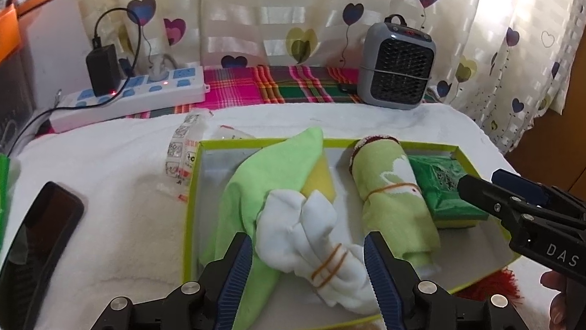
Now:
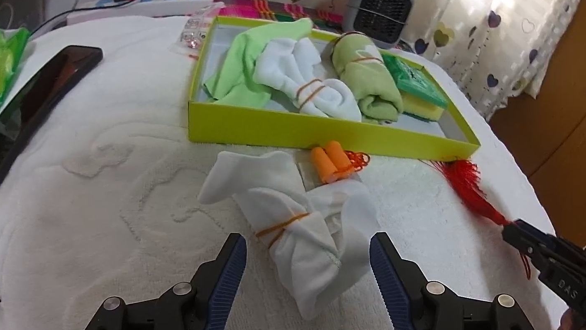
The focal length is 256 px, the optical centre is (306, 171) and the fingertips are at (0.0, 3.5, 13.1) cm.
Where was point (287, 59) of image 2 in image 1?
[294, 233]
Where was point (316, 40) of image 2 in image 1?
[330, 150]
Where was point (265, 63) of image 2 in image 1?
[266, 238]
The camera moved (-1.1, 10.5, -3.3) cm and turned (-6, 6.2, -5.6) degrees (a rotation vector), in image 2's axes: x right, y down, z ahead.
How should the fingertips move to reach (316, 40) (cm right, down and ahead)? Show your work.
Same point in image 1: (330, 150)
Lens distortion: too large to triangulate
Depth ≈ 26.4 cm
Right of the camera ≈ 1.1 cm
Down from the camera ≈ -14.8 cm
From the fingertips = (right, down, depth) − fingertips = (1.1, -14.8, 26.4) − (0.0, 3.5, 13.1) = (1.1, -18.3, 13.3) cm
Would the fingertips close on that exact spot? no
